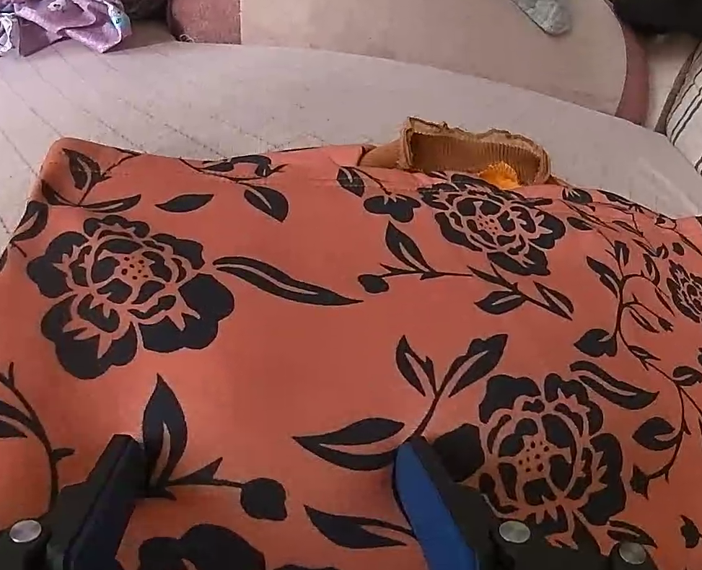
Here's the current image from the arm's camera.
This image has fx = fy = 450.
The camera sees the purple cloth near (53, 10) at a depth of thirty-four centimetres.
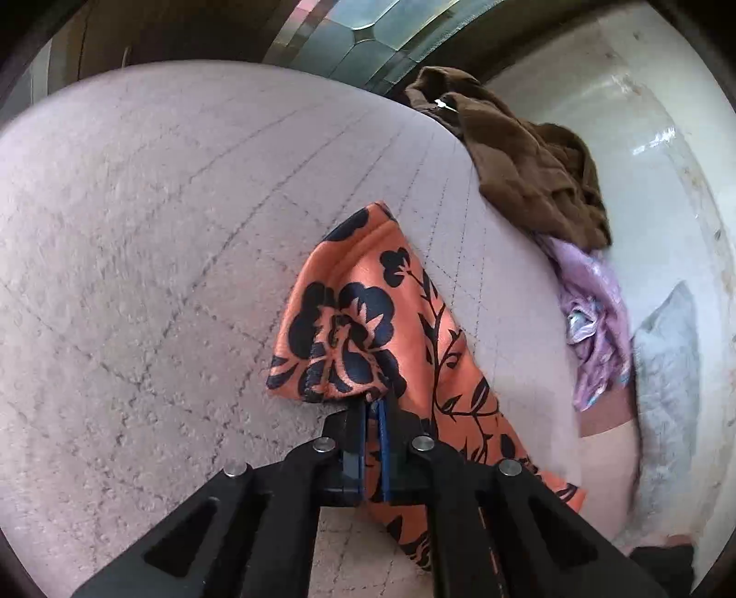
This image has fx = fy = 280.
The camera sees pixel (478, 106) at a depth of twenty-nine centimetres.
